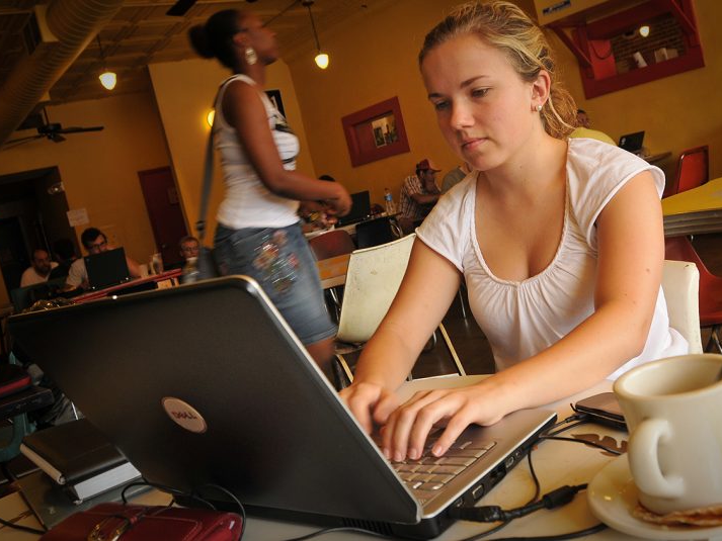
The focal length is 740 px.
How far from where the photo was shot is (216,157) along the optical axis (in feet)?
7.67

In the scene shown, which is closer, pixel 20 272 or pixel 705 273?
pixel 705 273

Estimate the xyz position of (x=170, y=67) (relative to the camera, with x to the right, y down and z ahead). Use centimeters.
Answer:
(-269, -288, 1064)

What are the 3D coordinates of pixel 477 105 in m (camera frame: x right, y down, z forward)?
(0.19, -0.27, 1.22)

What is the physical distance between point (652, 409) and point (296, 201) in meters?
1.86

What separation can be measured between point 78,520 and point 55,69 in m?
8.25

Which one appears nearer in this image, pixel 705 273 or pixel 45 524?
pixel 45 524

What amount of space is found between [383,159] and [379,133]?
36 cm

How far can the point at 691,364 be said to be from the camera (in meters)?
0.61

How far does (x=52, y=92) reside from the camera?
36.4ft

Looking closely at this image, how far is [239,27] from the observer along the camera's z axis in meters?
2.33

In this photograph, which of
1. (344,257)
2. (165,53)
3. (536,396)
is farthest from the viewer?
(165,53)

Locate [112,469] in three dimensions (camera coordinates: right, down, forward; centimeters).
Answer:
(-35, 28, 106)

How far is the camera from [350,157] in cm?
1104

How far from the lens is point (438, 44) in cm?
128

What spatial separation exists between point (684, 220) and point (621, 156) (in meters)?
1.52

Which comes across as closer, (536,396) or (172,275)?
(536,396)

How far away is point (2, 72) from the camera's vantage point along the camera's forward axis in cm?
981

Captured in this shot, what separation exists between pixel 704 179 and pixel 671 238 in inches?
144

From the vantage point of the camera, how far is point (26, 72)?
27.5 feet

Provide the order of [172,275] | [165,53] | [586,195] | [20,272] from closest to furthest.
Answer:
[586,195], [172,275], [165,53], [20,272]

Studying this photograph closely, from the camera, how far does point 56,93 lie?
439 inches

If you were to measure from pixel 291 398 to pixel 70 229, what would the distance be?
12285 mm
